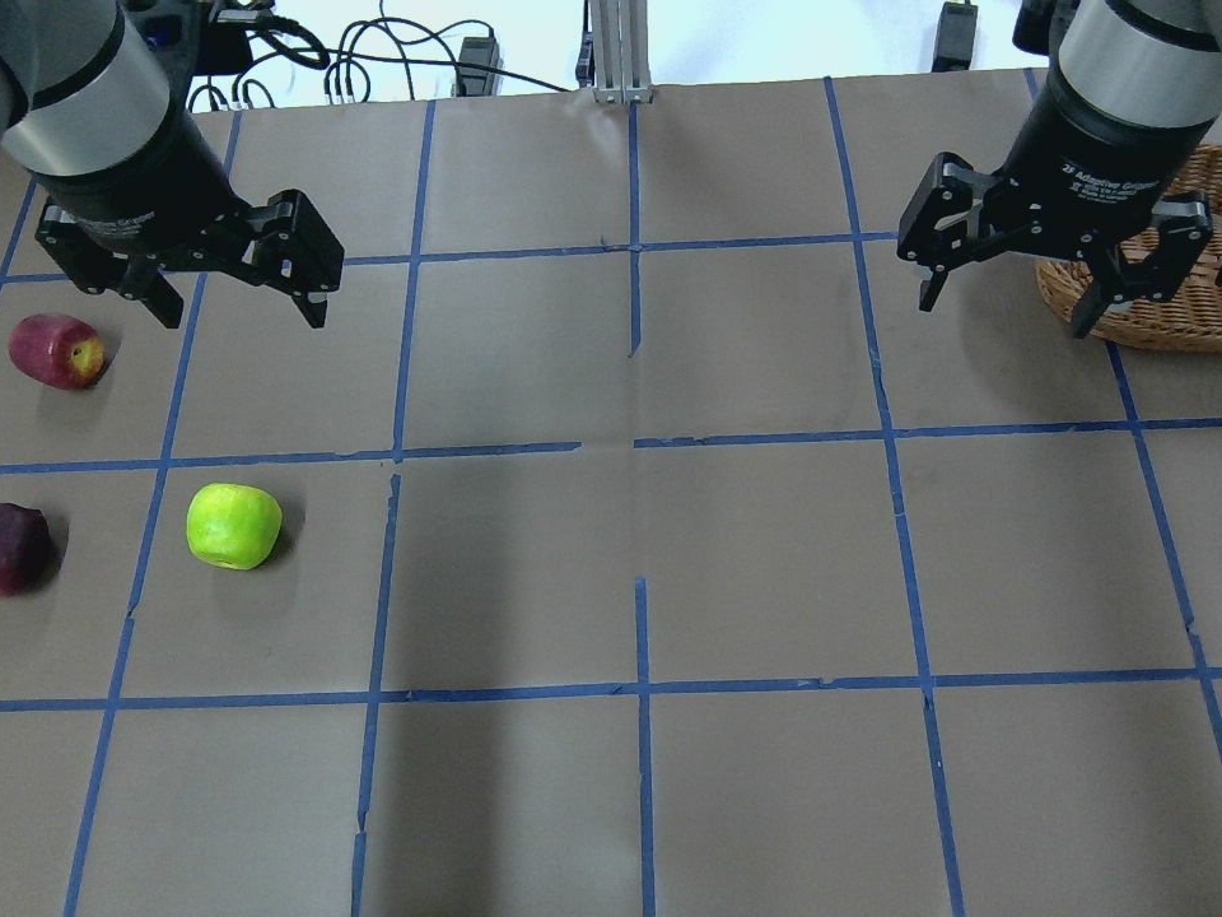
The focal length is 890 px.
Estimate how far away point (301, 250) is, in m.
0.476
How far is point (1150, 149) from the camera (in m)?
0.396
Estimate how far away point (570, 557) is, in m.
0.838
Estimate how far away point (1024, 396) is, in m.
0.881
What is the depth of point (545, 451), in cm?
88.3
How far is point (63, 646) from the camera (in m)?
0.832
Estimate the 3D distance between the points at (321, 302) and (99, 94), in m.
0.184
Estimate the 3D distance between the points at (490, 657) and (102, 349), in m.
0.545
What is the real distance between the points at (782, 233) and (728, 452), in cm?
27.5
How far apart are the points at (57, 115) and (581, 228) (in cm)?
67.6
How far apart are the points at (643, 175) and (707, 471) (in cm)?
38.1
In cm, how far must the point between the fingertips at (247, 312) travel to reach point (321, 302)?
6.0
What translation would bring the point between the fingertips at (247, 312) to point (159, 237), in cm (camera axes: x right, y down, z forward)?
1.1, -1.6, -12.8
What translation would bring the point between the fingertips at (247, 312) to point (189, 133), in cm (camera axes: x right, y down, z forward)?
3.2, -6.1, -14.2
